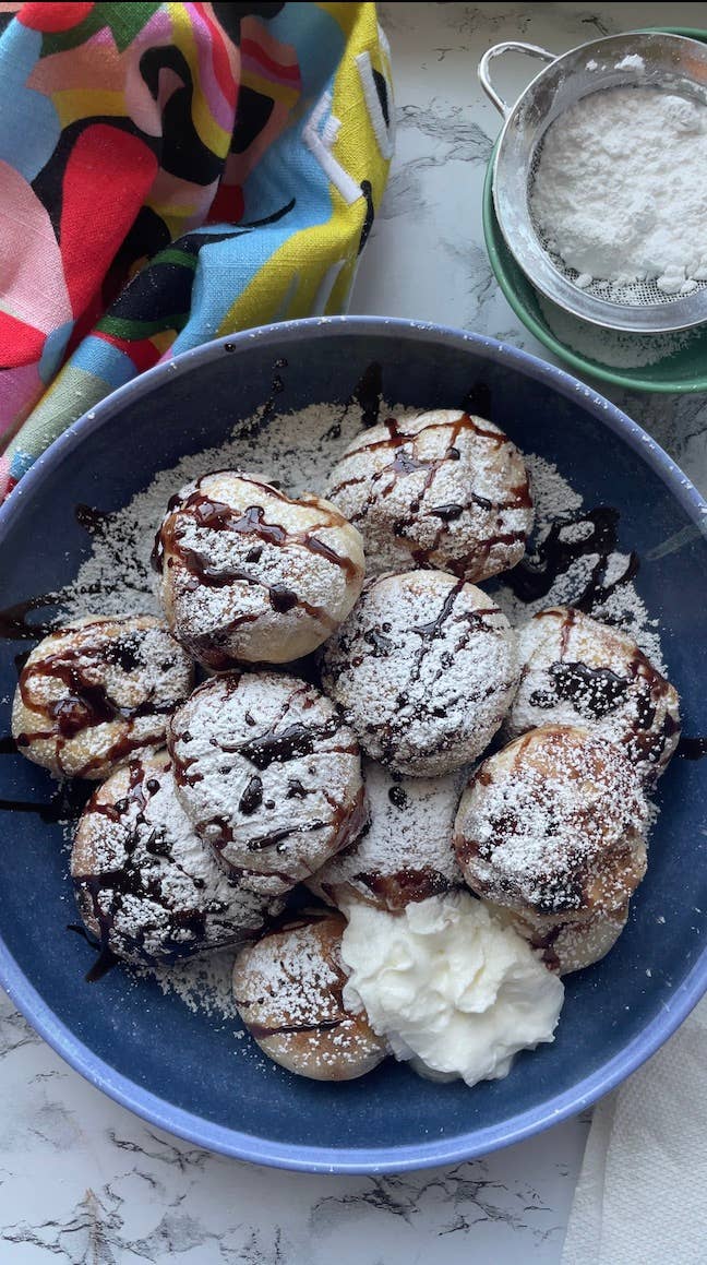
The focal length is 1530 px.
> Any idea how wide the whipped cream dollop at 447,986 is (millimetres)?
About 61mm.
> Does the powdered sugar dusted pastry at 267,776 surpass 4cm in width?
yes
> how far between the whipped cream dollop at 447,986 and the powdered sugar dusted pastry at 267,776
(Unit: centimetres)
Approximately 7.4cm.
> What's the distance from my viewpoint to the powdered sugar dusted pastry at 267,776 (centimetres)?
Depth: 38.1cm.
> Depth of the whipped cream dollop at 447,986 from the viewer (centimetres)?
Looks like 39.7cm.
